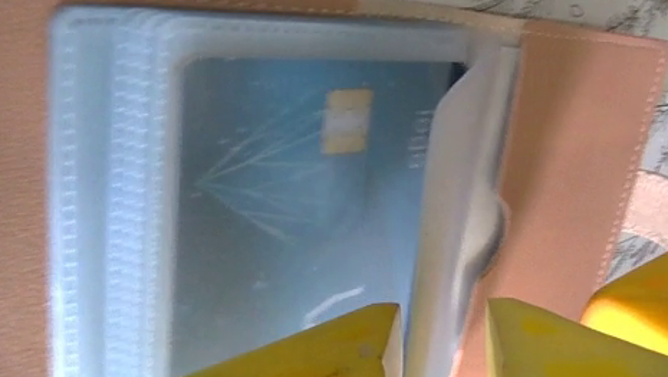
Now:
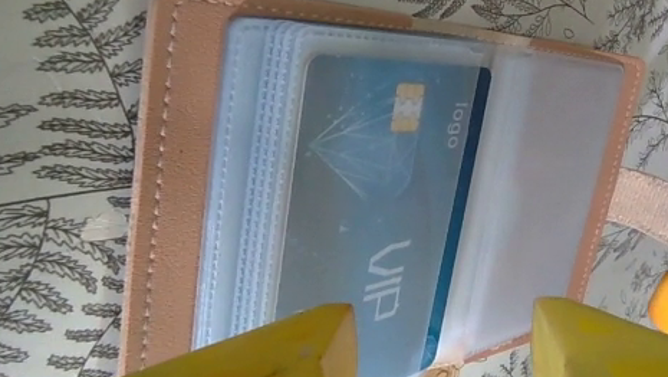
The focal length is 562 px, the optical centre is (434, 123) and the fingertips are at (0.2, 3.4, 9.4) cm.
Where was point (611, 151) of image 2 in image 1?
[627, 153]
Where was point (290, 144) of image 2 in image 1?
[166, 184]
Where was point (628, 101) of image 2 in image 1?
[649, 92]
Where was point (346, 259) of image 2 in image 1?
[268, 321]
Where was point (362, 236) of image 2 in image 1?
[291, 290]
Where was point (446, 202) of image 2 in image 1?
[409, 235]
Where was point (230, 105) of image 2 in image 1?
[67, 134]
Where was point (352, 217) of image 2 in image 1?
[273, 269]
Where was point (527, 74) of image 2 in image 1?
[516, 67]
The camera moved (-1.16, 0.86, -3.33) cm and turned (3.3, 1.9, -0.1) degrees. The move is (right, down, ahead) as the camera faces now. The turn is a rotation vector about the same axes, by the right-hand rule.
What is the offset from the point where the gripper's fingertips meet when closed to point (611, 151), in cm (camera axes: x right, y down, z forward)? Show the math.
Same point in image 1: (627, 153)
Lens distortion: small
Without the rotation = (627, 153) rotated by (-3.3, -1.9, 0.1) degrees = (607, 185)
Parallax in y = 185 - 151 = 34 px
Pixels from centre = 185 - 123 = 62 px
Depth = (focal length * move down - pixels from centre * move ahead) / parallax = (562 * 0.86 - 62 * (-3.33)) / 34 = (483.32 - (-206.46)) / 34 = 689.78 / 34 = 20.3 cm
Right of the camera = (x - centre x) * depth / focal length = (611 - 434) * 20.3 / 562 = 6.4 cm
Down from the camera = (y - centre y) * depth / focal length = (151 - 123) * 20.3 / 562 = 1.0 cm
From the fingertips = (right, down, depth) - fingertips = (6.4, 1.0, 20.3) - (0.2, 3.4, 9.4) = (6.2, -2.4, 10.9) cm
Would the fingertips close on that exact spot? no
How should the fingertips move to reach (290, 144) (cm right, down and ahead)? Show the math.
Same point in image 1: (166, 184)
Lens distortion: small
Without the rotation = (166, 184) rotated by (-3.3, -1.9, 0.1) degrees = (140, 218)
Parallax in x = 140 - 290 = -150 px
Pixels from centre = 140 - 434 = -294 px
Depth = (focal length * move right - pixels from centre * move ahead) / parallax = (562 * (-1.16) - (-294) * (-3.33)) / (-150) = (-651.92 - 979.02) / (-150) = -1630.94 / (-150) = 10.9 cm
Right of the camera = (x - centre x) * depth / focal length = (290 - 434) * 10.9 / 562 = -2.8 cm
Down from the camera = (y - centre y) * depth / focal length = (144 - 123) * 10.9 / 562 = 0.4 cm
From the fingertips = (right, down, depth) - fingertips = (-2.8, 0.4, 10.9) - (0.2, 3.4, 9.4) = (-3.0, -3.0, 1.5) cm
Would the fingertips close on that exact spot? no
